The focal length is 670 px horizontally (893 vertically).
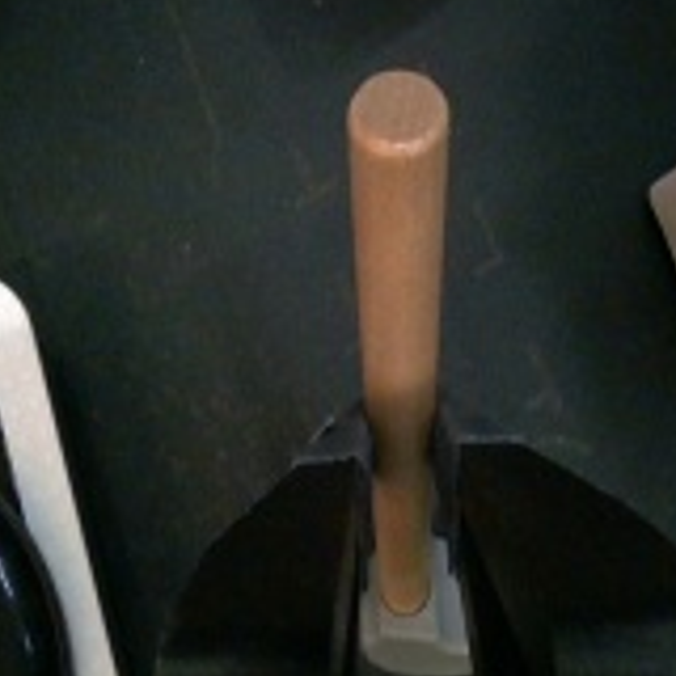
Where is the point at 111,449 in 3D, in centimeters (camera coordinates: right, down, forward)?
(-7.4, 2.8, 22.1)

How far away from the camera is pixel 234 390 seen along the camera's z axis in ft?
0.736

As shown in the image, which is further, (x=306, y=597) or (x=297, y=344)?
(x=297, y=344)

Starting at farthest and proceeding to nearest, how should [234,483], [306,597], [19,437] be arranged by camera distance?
[234,483] → [19,437] → [306,597]

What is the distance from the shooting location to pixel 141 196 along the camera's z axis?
232mm

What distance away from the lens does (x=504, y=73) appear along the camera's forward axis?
0.790 ft

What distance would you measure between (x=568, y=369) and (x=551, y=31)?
9.5 cm

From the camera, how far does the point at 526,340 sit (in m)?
0.229

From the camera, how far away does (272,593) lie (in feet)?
0.260

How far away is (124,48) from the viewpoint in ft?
0.782

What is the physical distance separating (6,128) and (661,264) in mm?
233

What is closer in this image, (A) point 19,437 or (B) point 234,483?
(A) point 19,437

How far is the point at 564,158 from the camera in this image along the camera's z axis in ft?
0.779

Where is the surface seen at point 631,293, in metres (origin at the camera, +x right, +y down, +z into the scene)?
(0.105, -0.012, 0.232)

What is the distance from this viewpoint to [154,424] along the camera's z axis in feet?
0.730

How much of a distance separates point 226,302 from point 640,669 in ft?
0.582

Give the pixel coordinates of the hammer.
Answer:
(390, 302)

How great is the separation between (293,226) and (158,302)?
0.050 meters
